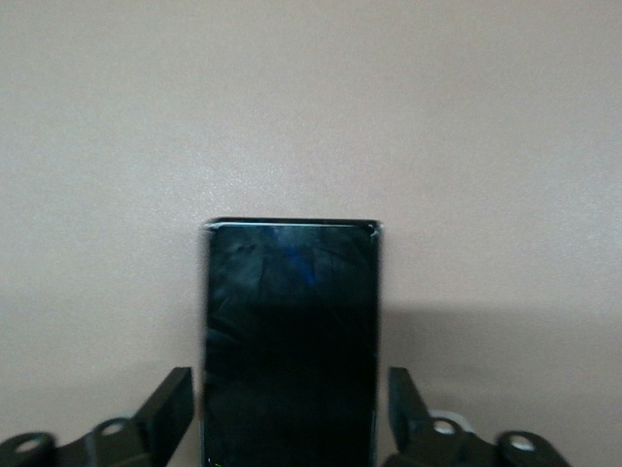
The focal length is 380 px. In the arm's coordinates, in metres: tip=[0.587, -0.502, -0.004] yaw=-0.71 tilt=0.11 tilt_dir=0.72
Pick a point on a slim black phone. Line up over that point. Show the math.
Slim black phone: pixel (289, 341)
Where the gripper would land: (290, 380)
Error right in the image ~ 0.002 m
Error up in the image ~ 0.024 m
Image right, in the arm's axes = (cos(yaw), sin(yaw)) = (cos(-0.71), sin(-0.71)) = (0.758, -0.652)
Image up, in the arm's axes = (-sin(yaw), cos(yaw)) = (0.652, 0.758)
Move = error right * image right + error up * image up = 0.002 * (0.758, -0.652) + 0.024 * (0.652, 0.758) = (0.017, 0.017) m
Target = tip + move = (0.587, -0.502) + (0.017, 0.017) = (0.604, -0.485) m
Length of the move = sqrt(0.017**2 + 0.017**2) = 0.024 m
Lined up before moving (within 0.02 m)? 0.024 >= 0.02, so no
